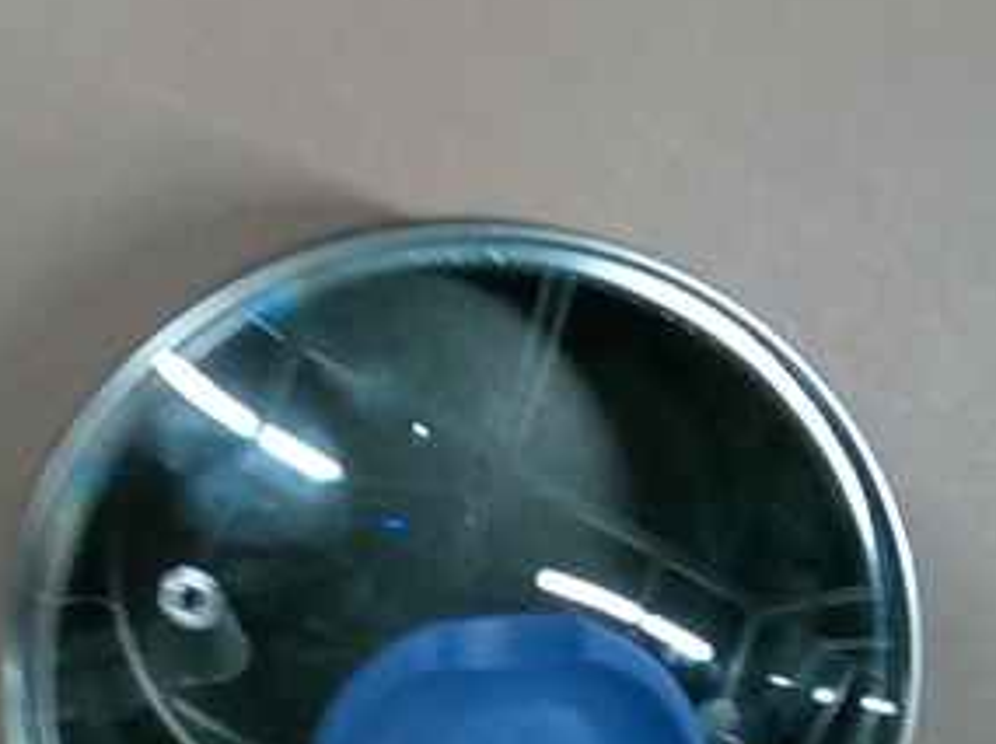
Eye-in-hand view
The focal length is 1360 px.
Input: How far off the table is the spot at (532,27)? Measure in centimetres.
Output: 0.0 centimeters
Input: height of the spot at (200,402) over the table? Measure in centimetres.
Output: 7.9 centimeters
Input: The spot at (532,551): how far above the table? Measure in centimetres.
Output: 2.9 centimeters
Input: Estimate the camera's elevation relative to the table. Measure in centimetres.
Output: 32.2 centimeters
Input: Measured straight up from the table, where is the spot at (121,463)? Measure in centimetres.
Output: 8.2 centimeters
